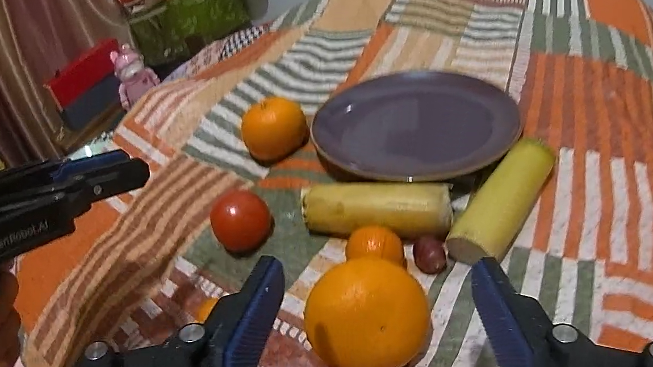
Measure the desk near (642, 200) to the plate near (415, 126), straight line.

218 millimetres

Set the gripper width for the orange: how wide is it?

68 millimetres

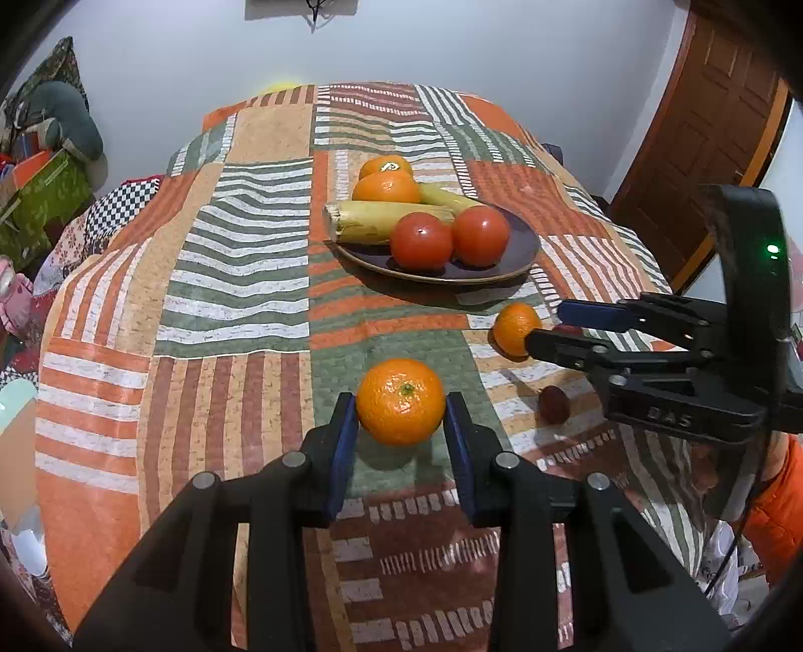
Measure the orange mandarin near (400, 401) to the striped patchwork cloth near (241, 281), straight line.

201 millimetres

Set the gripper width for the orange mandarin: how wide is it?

32 millimetres

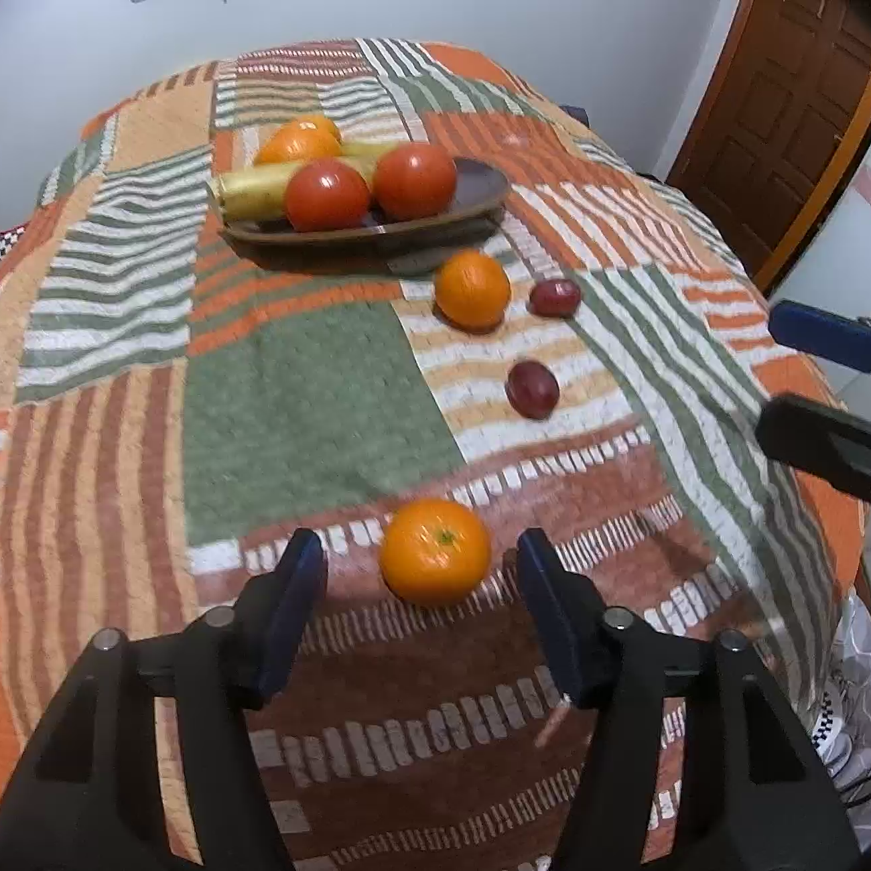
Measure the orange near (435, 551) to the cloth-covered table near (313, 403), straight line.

86 millimetres

